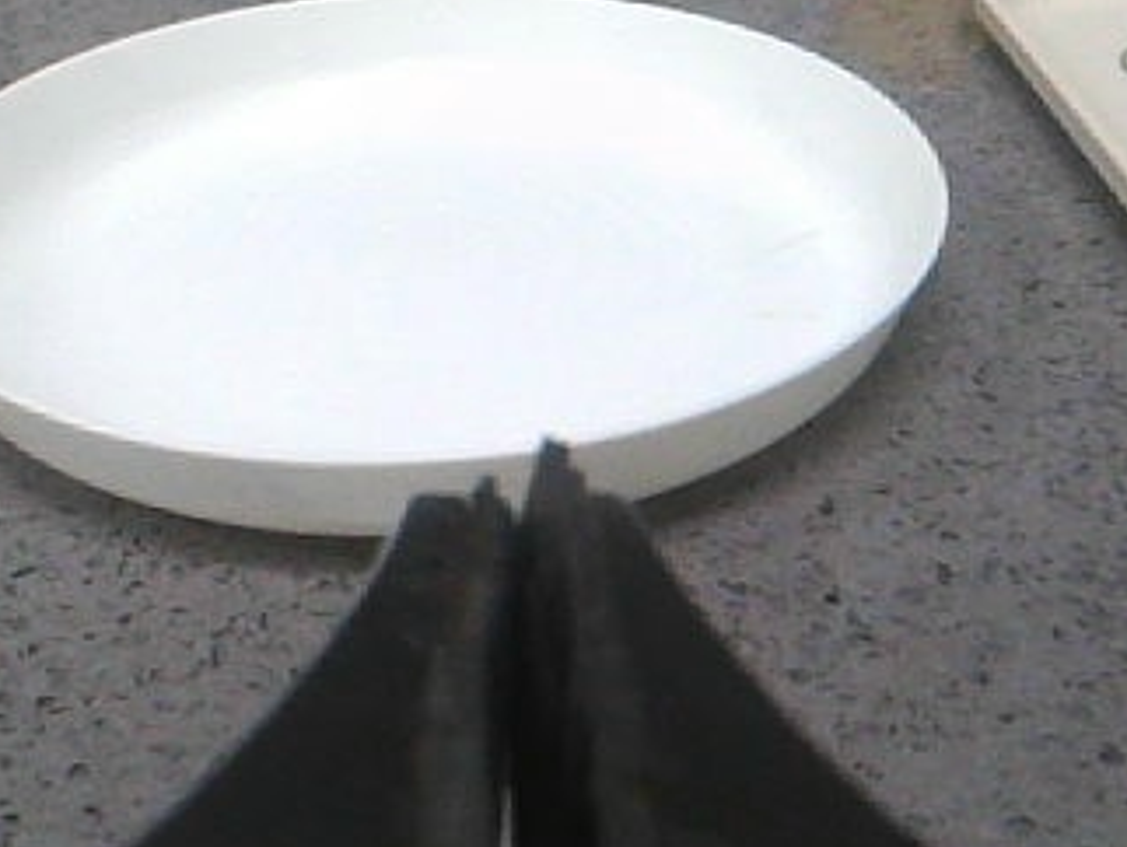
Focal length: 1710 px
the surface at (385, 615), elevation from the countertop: 0.087m
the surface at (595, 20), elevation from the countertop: 0.017m
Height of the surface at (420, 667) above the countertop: 0.089m
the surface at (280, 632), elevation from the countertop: 0.000m
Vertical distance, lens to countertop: 0.149m
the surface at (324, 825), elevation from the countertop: 0.095m
